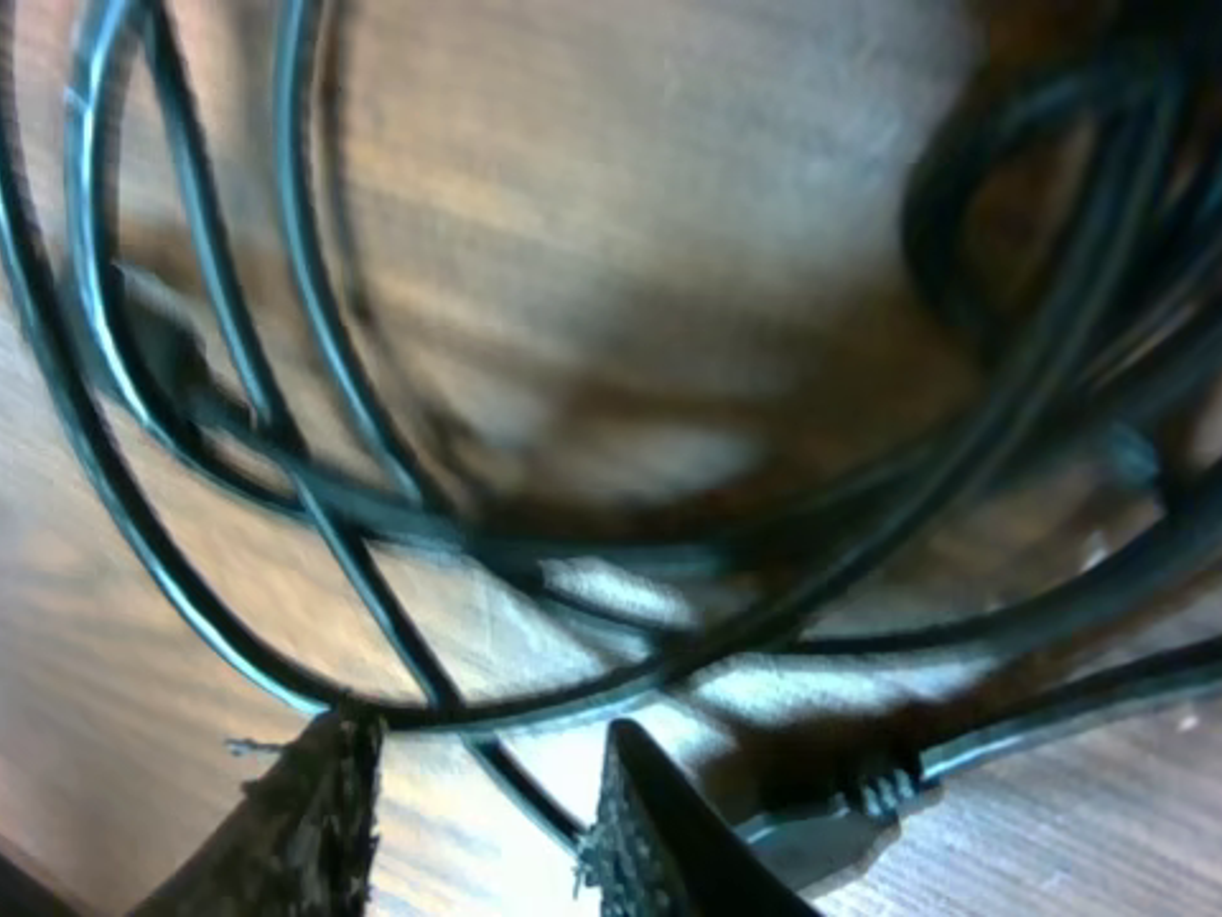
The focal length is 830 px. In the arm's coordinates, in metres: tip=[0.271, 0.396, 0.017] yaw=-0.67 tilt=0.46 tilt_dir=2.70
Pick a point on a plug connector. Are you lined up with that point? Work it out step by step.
Plug connector: at (836, 836)
Where the gripper would land: (574, 625)
Offset right in the picture ≈ 0.038 m
Offset up in the picture ≈ -0.017 m
Picture right, in the arm's axes = (cos(yaw), sin(yaw)) = (cos(-0.67), sin(-0.67)) = (0.784, -0.621)
Picture up, in the arm's axes = (-sin(yaw), cos(yaw)) = (0.621, 0.784)
Move = offset right × picture right + offset up × picture up = 0.038 × (0.784, -0.621) + (-0.017) × (0.621, 0.784) = (0.019, -0.037) m
Target = tip + move = (0.271, 0.396) + (0.019, -0.037) = (0.290, 0.359) m
Length of the move = √(0.019² + (-0.037)²) = 0.042 m
Lined up (within 0.02 m)? 0.042 ≥ 0.02, so no
